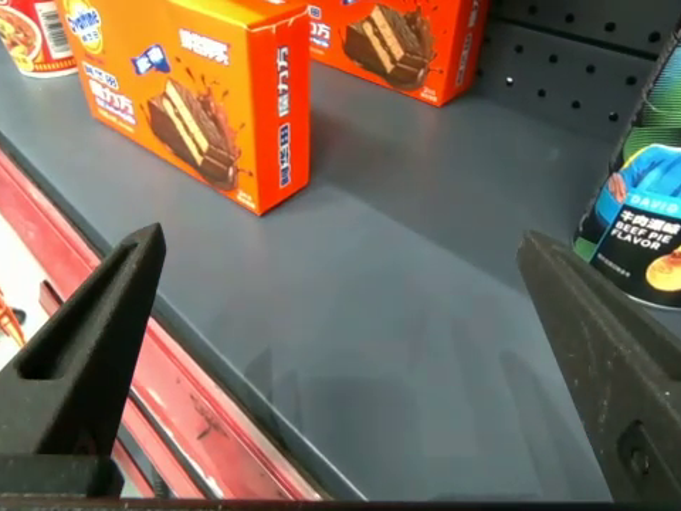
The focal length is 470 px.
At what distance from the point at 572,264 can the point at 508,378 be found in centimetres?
12.0

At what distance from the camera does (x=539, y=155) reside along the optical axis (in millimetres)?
333

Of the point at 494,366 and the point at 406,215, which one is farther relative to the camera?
the point at 406,215

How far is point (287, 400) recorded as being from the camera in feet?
0.639

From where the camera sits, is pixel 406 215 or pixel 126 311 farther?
pixel 406 215

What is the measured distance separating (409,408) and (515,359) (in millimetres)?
59

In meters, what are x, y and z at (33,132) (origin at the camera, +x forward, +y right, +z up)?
(0.324, -0.224, 0.090)

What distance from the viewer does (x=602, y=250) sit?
0.233m

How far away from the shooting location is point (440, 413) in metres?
0.198

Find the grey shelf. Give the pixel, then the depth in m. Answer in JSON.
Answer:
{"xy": [399, 312], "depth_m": 0.234}

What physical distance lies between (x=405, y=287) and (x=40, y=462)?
0.200 metres

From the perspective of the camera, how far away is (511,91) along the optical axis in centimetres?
37.3

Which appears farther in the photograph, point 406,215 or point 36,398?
point 406,215

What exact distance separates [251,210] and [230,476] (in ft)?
0.477

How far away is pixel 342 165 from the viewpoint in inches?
12.37

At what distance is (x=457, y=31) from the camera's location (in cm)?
33.7

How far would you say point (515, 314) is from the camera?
23.7cm

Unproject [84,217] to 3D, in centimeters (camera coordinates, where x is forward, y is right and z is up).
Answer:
(26.3, -15.1, 2.2)
